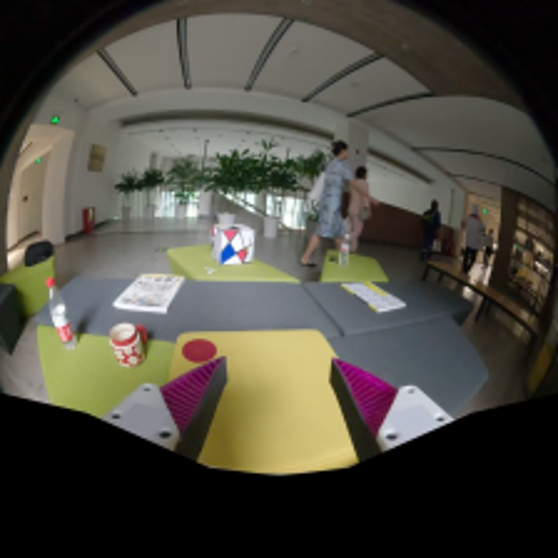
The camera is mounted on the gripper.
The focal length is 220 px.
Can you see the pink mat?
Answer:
Nope.
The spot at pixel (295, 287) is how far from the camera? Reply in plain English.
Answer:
From the lens, the spot at pixel (295, 287) is about 109.4 centimetres away.
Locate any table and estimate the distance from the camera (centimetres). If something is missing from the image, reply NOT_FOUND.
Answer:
(275, 374), 47.9 centimetres
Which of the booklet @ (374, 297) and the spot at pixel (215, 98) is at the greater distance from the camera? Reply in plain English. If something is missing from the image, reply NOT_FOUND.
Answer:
Out of the booklet @ (374, 297) and the spot at pixel (215, 98), the one further from the camera is the spot at pixel (215, 98).
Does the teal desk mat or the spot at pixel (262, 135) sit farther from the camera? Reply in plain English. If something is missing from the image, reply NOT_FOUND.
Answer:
NOT_FOUND
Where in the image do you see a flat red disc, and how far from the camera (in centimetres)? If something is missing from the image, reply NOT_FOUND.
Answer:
(198, 352), 49.6 centimetres
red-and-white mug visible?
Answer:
Yep.
